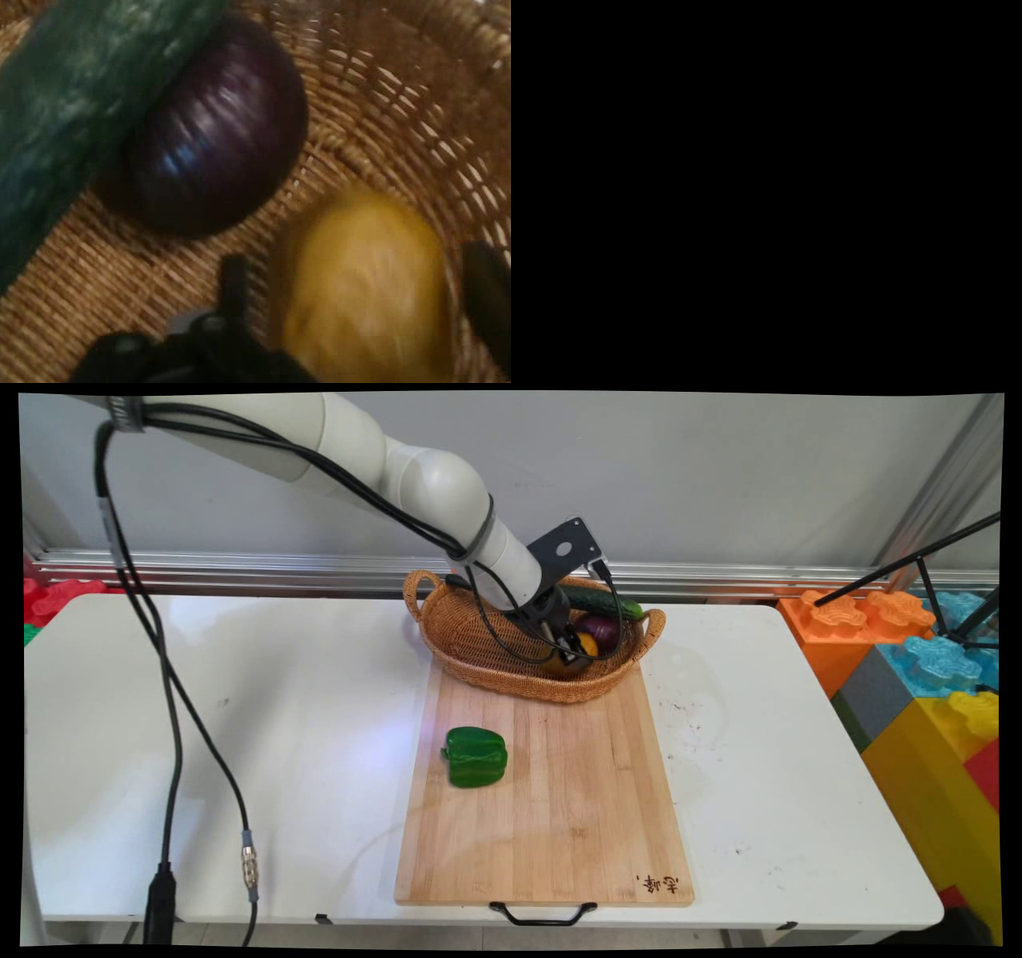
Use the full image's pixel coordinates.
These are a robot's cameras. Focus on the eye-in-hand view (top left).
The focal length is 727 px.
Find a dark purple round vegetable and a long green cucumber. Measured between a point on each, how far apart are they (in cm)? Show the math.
Dark purple round vegetable: at (215, 145), depth ≈ 22.6 cm
Long green cucumber: at (42, 150), depth ≈ 19.6 cm
Offset across the image ≈ 4.6 cm
Depth offset = 22.6 − 19.6 = 3.0 cm
Total distance = √(offset across the image² + depth offset²) = √(4.6² + 3.0²) = 5.5 cm
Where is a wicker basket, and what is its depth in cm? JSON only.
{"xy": [403, 104], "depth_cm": 26.0}
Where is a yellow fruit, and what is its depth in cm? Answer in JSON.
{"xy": [366, 289], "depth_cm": 19.9}
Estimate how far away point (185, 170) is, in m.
0.226
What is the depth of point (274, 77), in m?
0.235
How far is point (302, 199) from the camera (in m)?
0.276
